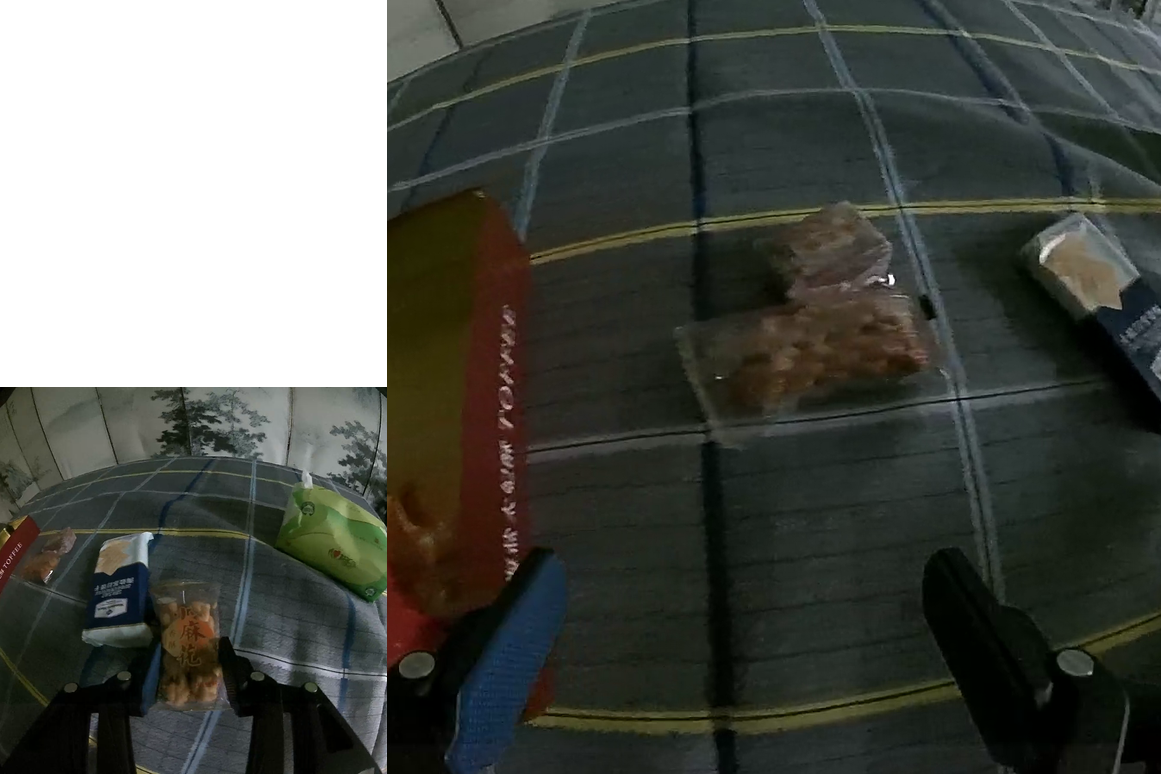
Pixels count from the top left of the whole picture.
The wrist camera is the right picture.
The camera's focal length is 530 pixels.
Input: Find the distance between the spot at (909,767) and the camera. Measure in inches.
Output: That's 5.9 inches.
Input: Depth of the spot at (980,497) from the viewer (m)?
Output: It's roughly 0.195 metres from the lens.
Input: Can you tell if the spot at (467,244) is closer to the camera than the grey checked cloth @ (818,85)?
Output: yes
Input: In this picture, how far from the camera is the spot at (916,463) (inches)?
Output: Maybe 8.0 inches.
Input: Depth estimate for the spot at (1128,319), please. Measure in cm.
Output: Looks like 21.1 centimetres.
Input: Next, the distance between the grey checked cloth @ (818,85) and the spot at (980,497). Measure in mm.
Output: Just about 277 millimetres.
